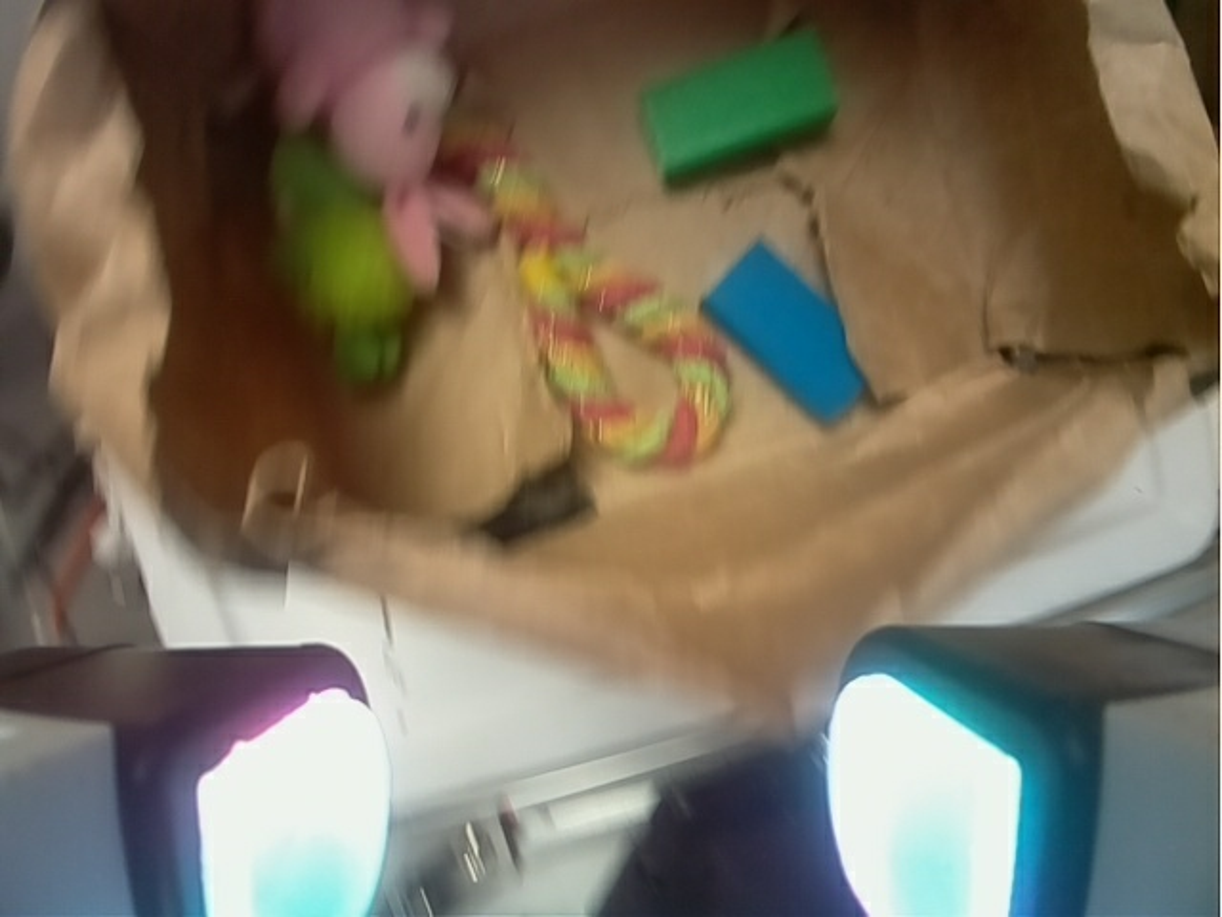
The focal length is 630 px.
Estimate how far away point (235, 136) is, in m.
0.199
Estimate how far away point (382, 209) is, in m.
0.196
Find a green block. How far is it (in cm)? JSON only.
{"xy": [766, 96], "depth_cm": 20.3}
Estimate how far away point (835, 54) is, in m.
0.217
